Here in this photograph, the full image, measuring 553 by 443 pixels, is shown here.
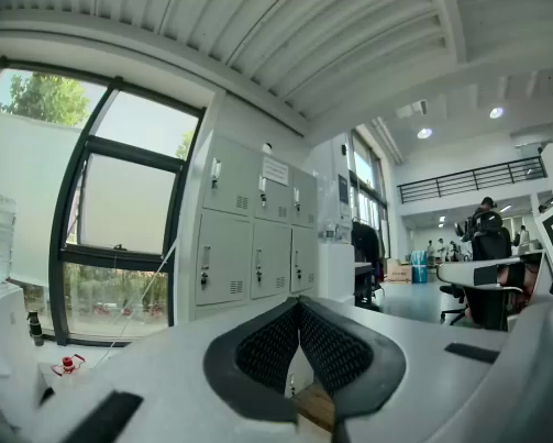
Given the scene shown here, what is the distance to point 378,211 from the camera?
4.539 metres

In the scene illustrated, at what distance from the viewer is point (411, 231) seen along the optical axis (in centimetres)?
546.2

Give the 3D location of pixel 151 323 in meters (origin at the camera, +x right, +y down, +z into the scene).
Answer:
(-1.067, 0.862, 1.120)

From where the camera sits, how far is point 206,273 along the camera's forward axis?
2.443 ft

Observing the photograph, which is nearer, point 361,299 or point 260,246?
point 260,246

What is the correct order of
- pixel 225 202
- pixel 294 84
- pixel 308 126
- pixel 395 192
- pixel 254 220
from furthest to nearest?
1. pixel 395 192
2. pixel 308 126
3. pixel 294 84
4. pixel 254 220
5. pixel 225 202

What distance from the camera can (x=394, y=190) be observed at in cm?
515.3

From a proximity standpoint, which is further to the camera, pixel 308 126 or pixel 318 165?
pixel 318 165

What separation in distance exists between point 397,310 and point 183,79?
3.702 meters

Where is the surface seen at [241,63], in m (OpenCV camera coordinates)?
(-0.376, -1.529, 1.227)

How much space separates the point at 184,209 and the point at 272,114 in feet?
4.579

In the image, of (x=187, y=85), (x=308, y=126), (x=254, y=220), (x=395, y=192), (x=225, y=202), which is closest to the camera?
(x=225, y=202)

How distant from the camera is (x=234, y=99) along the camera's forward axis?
1439 mm

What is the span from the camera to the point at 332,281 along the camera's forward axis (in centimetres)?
125.3

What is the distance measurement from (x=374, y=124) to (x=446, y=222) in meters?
4.552

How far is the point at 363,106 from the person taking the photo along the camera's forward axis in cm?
137.1

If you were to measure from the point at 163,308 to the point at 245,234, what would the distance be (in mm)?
1097

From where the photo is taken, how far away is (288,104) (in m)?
1.754

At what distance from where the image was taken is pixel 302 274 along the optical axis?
113.3cm

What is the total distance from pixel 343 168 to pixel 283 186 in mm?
2020

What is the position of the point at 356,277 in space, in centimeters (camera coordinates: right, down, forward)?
(110.1, 79.2, 209.7)

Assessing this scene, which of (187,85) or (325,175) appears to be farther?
(325,175)

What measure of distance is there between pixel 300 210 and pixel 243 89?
1.322 meters
